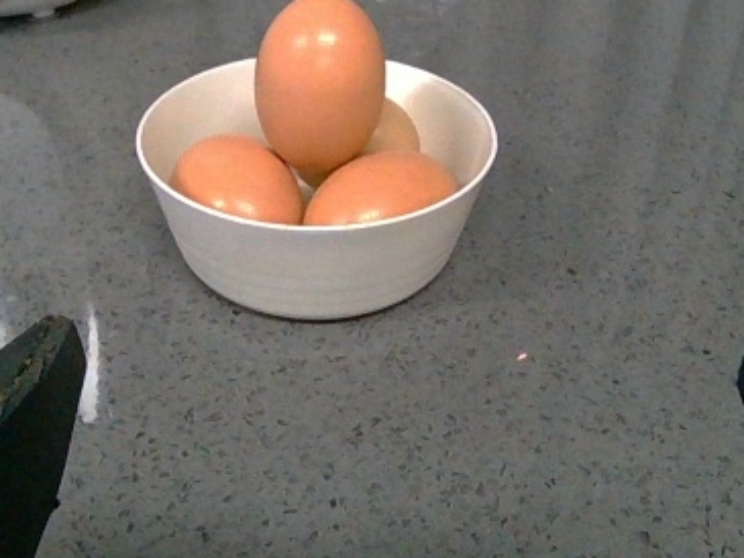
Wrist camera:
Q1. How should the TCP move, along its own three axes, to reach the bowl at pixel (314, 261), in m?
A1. Shift 0.013 m to the left, 0.072 m down and 0.112 m forward.

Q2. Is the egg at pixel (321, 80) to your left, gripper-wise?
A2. Yes

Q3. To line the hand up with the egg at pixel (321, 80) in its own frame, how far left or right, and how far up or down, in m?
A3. To line the gripper up with the egg at pixel (321, 80) in its own frame, it should move 0.012 m to the left and 0.035 m down.

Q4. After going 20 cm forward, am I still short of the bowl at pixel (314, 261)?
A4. No

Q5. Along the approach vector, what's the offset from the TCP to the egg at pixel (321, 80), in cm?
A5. Around 15.6 cm to go.

